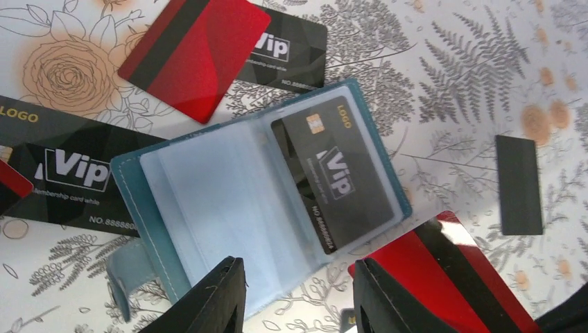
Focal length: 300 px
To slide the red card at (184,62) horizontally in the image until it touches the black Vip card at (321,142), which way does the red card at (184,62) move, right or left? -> right
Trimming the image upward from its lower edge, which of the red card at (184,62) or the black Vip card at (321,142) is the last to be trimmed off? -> the red card
